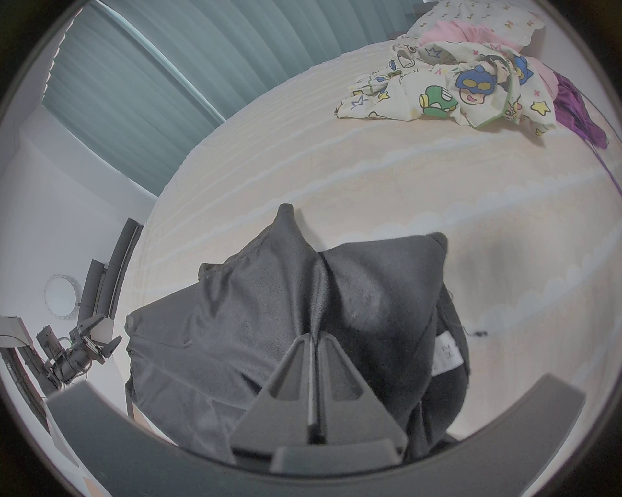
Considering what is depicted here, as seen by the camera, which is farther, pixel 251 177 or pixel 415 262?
pixel 251 177

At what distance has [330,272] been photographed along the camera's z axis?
0.11m

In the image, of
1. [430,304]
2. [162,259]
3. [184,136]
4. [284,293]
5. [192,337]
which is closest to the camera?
[430,304]

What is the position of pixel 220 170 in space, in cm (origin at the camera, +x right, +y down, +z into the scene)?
(-21.9, -18.9, 35.8)

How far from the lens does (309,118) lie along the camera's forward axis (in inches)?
10.32

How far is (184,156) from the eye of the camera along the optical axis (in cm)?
135.3

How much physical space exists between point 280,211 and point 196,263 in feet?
0.56

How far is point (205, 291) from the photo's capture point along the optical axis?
0.16 metres

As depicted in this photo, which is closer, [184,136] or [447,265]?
[447,265]

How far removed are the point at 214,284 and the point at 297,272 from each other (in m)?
0.10

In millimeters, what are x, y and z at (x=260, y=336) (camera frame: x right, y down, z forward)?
(-36, 63, 109)

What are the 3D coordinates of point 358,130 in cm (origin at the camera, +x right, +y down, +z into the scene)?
(6.1, -15.1, 18.4)

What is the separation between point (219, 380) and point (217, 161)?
51.3cm

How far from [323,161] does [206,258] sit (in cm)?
20.3

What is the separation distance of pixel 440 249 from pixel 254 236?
0.17 m

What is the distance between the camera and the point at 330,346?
0.07m

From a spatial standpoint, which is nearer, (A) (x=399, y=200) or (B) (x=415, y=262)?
(B) (x=415, y=262)

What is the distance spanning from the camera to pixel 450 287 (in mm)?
84

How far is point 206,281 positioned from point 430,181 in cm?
23.8

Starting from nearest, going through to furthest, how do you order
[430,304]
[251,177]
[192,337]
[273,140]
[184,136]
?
[430,304]
[192,337]
[251,177]
[273,140]
[184,136]

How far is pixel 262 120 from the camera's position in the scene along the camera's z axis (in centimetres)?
41.0

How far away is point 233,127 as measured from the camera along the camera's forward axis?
597mm

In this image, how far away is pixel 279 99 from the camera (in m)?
0.47
